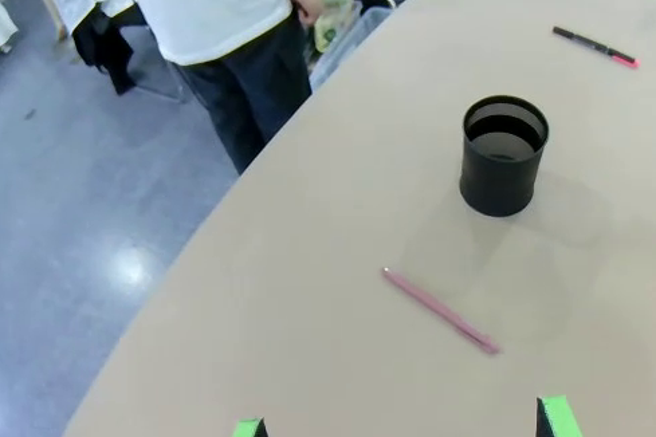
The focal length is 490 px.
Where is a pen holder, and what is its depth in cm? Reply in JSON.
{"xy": [506, 132], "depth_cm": 48.8}
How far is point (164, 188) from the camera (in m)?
1.788
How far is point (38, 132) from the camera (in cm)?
209.5
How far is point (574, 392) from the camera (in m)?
0.433
